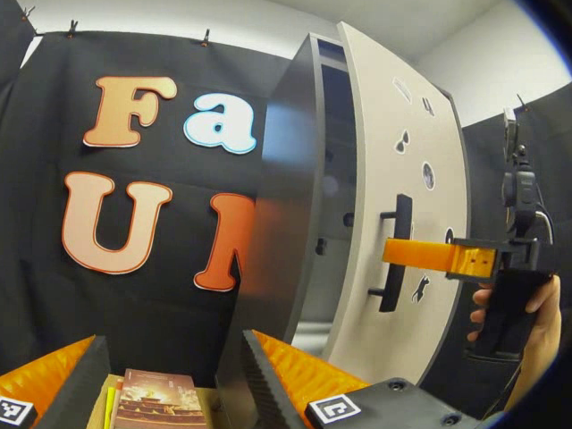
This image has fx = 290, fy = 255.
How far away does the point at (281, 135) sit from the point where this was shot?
56.2 centimetres
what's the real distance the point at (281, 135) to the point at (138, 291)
55.9 centimetres
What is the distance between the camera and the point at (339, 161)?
72.7 centimetres
